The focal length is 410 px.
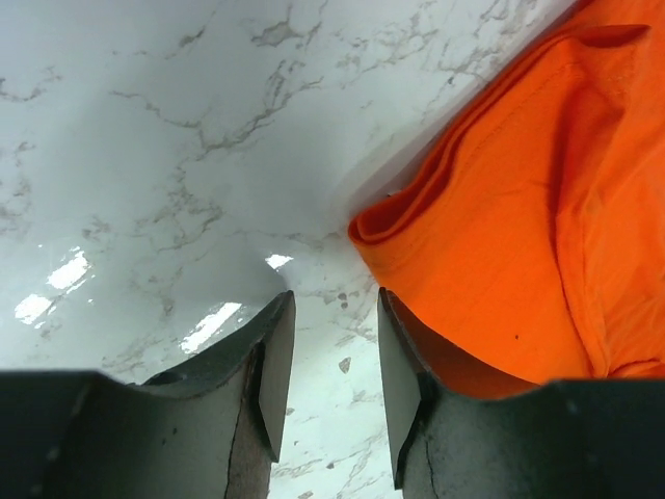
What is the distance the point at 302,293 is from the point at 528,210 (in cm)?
11.7

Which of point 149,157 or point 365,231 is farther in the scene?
point 365,231

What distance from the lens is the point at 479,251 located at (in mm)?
191

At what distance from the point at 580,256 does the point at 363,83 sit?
16.6 centimetres

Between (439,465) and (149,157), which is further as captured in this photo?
(149,157)

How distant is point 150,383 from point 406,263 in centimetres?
11.1

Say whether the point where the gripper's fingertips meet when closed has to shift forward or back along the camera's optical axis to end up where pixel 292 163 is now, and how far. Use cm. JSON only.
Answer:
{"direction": "back", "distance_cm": 2.3}

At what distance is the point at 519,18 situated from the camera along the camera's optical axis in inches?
5.59

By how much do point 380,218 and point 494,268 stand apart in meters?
0.09

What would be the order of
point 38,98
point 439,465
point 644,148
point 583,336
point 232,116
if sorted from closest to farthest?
point 439,465, point 38,98, point 232,116, point 644,148, point 583,336

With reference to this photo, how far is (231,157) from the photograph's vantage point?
0.12 meters

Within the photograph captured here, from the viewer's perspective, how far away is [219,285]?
0.442ft

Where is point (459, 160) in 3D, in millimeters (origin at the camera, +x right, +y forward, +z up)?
(44, 148, 33)

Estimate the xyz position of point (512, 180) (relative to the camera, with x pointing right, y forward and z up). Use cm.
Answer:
(7.6, 17.7, 3.1)

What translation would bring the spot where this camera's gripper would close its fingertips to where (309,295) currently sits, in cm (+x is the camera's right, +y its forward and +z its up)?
(-1.0, 0.9, 0.1)

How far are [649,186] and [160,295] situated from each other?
11.55 inches

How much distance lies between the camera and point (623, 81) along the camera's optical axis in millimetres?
147

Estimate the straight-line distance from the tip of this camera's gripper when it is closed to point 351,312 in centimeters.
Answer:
2.9

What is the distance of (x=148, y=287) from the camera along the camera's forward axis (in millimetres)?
122

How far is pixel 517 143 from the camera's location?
16.6 cm

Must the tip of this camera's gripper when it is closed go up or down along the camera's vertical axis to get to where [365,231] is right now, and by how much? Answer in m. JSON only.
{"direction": "up", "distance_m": 0.026}

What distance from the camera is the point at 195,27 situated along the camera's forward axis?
0.10 metres

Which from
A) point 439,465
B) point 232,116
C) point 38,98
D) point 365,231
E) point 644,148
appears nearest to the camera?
point 439,465

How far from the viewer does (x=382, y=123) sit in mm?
135

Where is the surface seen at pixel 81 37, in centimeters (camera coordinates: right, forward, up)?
(-5.5, 8.6, 4.6)

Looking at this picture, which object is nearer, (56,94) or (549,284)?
(56,94)

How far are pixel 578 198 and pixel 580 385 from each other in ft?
0.60
